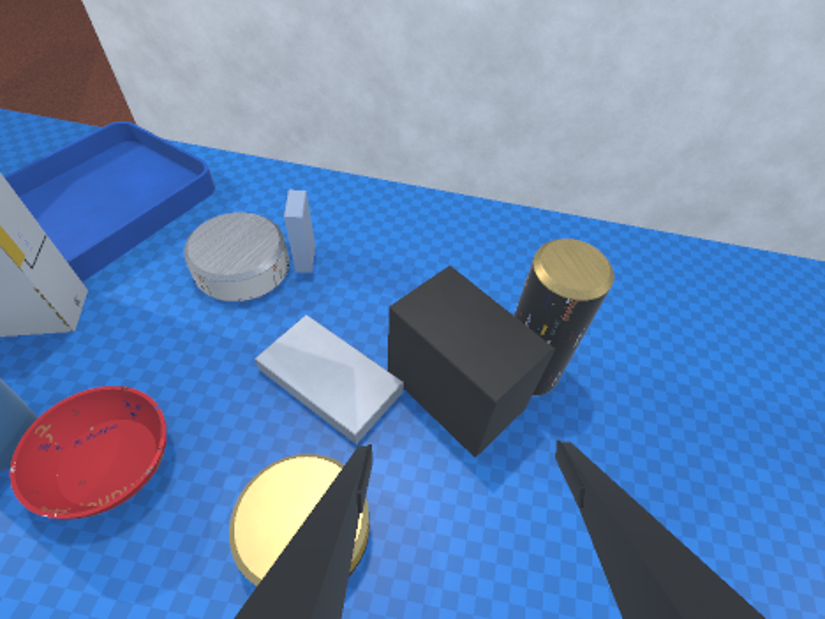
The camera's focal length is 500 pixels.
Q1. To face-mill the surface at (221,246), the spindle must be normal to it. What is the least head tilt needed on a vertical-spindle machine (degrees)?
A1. 0 degrees

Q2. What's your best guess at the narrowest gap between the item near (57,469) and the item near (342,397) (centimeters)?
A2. 7.3 cm

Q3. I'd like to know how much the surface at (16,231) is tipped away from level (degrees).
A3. 90 degrees

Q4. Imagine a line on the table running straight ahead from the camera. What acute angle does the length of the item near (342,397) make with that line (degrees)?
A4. 56 degrees

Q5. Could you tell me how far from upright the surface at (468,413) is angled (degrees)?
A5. 0 degrees

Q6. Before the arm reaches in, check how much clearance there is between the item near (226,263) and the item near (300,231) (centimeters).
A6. 0.6 cm

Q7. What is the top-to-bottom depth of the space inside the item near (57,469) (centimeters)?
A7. 2.5 cm

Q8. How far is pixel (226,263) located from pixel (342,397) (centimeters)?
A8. 15.9 cm

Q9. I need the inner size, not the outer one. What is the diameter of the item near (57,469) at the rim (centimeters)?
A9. 8.6 cm

